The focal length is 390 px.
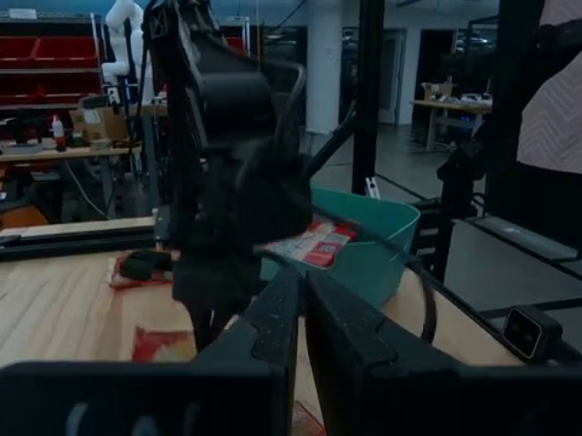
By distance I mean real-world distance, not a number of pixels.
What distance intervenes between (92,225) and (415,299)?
2.105 ft

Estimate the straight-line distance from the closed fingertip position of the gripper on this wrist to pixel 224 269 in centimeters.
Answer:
20.9

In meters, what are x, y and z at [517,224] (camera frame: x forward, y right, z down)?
(2.869, 1.608, 0.048)

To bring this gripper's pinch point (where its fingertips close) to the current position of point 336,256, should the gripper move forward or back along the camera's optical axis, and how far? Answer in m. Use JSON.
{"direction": "forward", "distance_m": 0.366}

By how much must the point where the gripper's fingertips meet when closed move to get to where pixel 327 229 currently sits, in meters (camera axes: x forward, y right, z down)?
(0.469, 0.049, -0.003)

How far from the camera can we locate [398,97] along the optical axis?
4.95 metres

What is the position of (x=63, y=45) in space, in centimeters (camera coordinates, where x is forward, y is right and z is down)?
(323.2, -194.0, -147.5)

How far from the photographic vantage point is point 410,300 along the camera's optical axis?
56.1 cm

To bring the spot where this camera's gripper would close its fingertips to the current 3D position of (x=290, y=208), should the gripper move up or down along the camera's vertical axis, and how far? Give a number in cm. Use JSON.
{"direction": "up", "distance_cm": 2.7}

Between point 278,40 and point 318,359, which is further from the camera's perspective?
point 278,40

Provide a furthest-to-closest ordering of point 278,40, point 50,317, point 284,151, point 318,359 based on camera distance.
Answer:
1. point 278,40
2. point 50,317
3. point 284,151
4. point 318,359

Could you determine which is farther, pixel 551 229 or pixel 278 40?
pixel 278 40

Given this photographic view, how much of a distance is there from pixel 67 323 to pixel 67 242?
0.874 feet

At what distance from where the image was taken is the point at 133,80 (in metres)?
2.43

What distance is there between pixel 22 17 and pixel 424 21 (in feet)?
14.10

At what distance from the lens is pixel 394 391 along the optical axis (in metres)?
0.05

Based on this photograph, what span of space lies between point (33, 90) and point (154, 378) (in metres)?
4.03

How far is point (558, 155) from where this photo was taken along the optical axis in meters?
2.38

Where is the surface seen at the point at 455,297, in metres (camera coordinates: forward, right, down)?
(0.563, 0.231, 0.112)

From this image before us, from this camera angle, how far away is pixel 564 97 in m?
2.26

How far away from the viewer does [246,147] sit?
27.5 cm

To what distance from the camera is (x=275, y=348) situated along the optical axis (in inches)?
2.46

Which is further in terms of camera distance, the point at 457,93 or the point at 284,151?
the point at 457,93

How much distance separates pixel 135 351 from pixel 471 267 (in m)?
2.43

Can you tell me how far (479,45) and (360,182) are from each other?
495.8cm

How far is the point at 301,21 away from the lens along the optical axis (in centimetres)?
456.0

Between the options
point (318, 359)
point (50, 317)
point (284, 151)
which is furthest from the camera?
point (50, 317)
